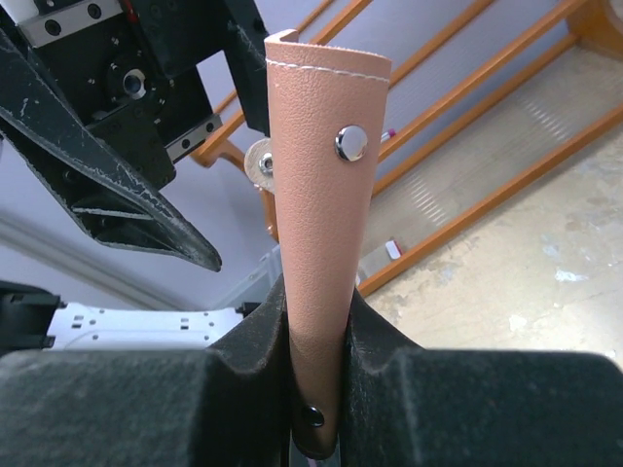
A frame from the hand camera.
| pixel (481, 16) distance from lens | 19.6 inches. |
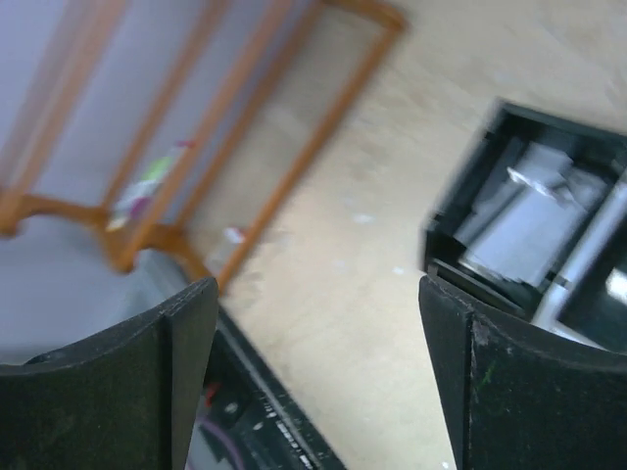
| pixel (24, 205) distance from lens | 19.4 inches. |
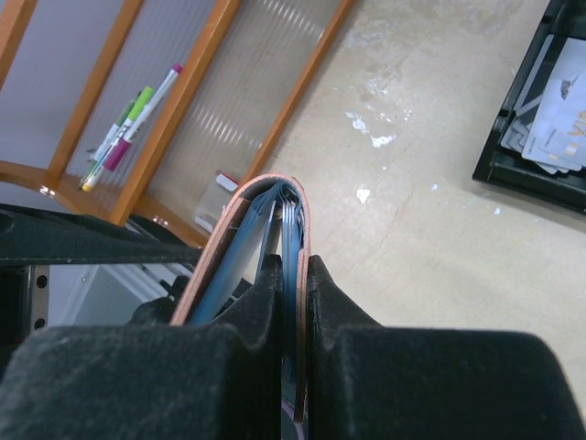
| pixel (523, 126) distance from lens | 14.7 inches. |
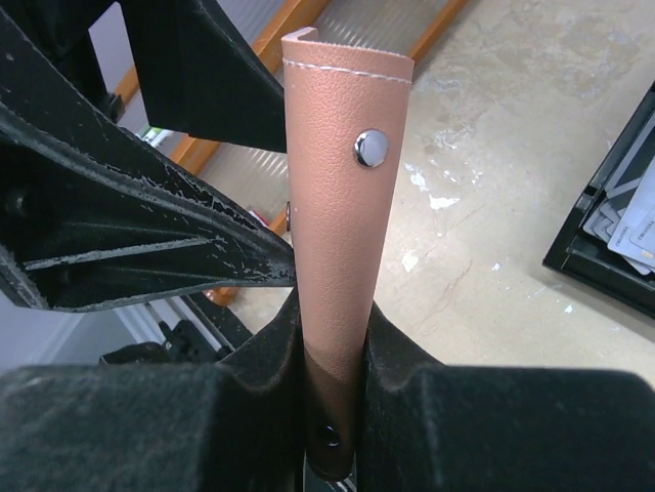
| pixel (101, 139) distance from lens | 3.5 inches. |
